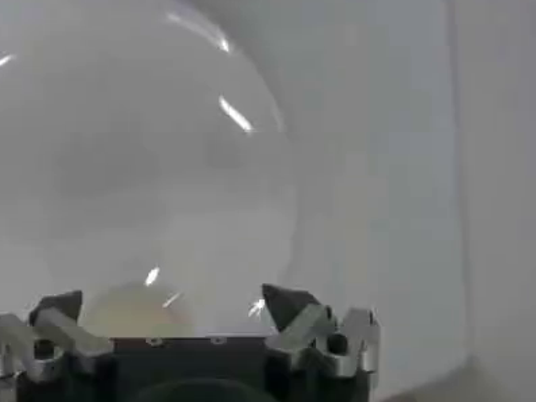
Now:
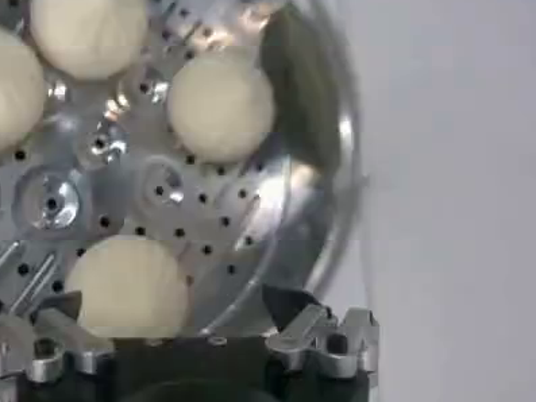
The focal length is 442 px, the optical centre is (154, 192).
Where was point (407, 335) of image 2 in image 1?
out of view
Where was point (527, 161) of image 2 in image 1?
out of view
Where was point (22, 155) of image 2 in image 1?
out of view
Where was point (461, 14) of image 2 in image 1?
out of view
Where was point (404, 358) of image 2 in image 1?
out of view
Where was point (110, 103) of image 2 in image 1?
out of view
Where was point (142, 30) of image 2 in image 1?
out of view
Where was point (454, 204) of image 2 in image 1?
out of view
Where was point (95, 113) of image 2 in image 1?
out of view
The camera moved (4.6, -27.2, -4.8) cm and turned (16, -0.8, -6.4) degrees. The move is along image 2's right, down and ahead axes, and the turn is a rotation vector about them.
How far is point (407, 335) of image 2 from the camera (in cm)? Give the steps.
Match in image 1: out of view, so can't triangulate
Depth by eye ≈ 46.3 cm
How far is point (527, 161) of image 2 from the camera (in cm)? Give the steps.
Match in image 1: out of view, so can't triangulate
Depth by eye ≈ 51.7 cm
